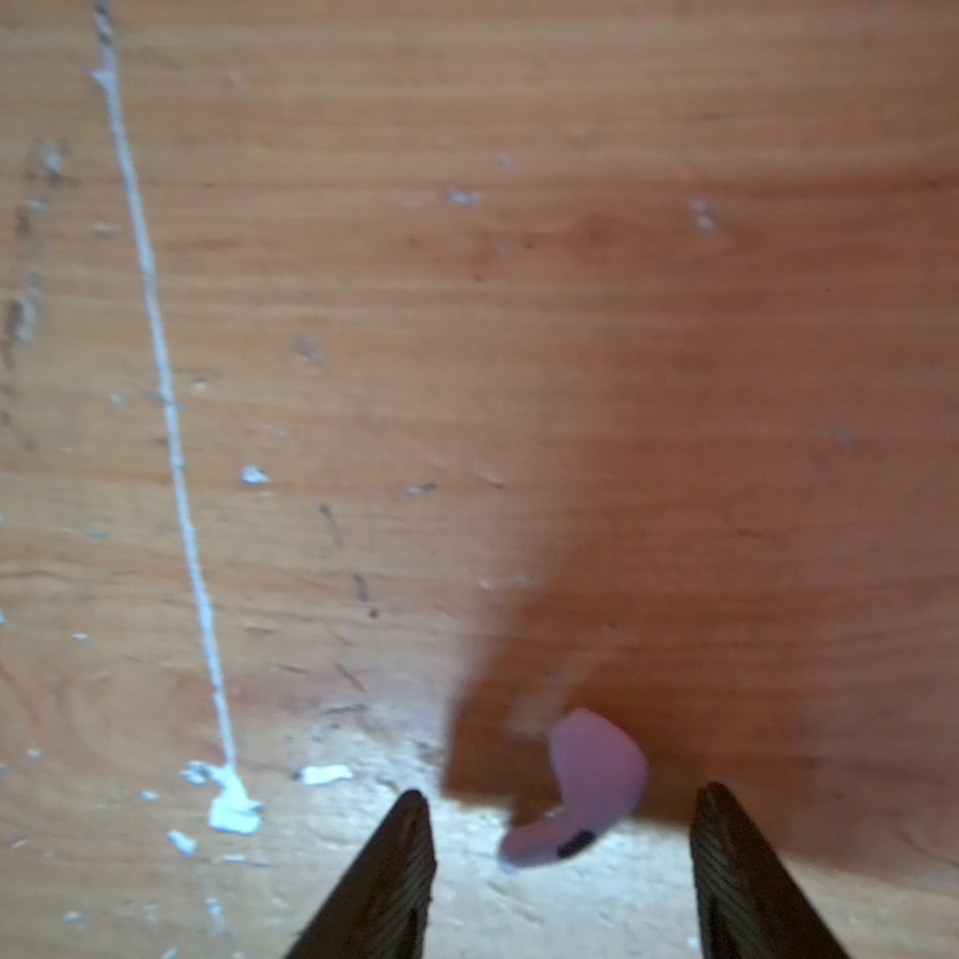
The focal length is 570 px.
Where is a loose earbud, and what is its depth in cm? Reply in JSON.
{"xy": [595, 773], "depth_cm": 9.6}
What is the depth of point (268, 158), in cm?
9.2
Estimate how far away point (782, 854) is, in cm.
9.8
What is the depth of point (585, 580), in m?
0.095
